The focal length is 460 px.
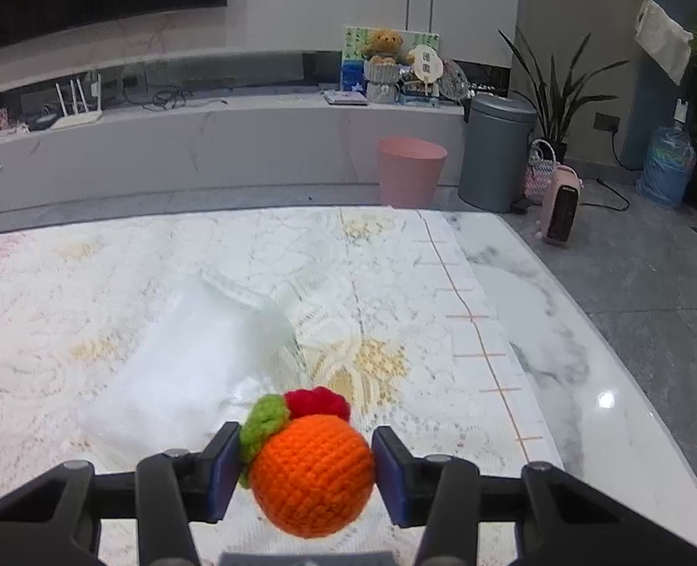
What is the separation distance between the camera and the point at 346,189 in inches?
66.59

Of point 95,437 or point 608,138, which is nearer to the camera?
point 95,437

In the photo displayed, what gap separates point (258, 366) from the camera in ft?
0.849

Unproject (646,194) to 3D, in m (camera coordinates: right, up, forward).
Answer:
(1.578, 0.500, 2.068)

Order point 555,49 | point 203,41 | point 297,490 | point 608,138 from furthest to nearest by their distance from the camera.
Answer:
point 608,138, point 555,49, point 203,41, point 297,490

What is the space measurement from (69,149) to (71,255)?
51.94 inches

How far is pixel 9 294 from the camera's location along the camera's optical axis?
389 millimetres

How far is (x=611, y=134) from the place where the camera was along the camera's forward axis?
2.041 m

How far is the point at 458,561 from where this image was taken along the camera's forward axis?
0.058 metres

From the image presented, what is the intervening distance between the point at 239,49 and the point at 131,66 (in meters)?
0.436

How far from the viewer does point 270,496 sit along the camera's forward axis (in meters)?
0.107

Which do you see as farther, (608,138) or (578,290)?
(608,138)

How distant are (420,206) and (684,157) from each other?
159.9 centimetres

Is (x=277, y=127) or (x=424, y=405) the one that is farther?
(x=277, y=127)

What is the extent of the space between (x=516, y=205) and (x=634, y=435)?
1.465 metres

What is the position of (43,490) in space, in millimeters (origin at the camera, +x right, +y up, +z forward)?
(-56, -38, 66)

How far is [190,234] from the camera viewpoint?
19.43 inches

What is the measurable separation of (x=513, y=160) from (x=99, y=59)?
1.615m

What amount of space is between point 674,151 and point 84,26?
2711 millimetres

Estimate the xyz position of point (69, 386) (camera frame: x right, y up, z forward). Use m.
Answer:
(-0.209, -0.075, 0.297)

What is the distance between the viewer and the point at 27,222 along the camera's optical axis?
143.3 centimetres

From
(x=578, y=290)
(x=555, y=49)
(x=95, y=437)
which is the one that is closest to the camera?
(x=95, y=437)

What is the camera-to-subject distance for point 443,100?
171.9 centimetres
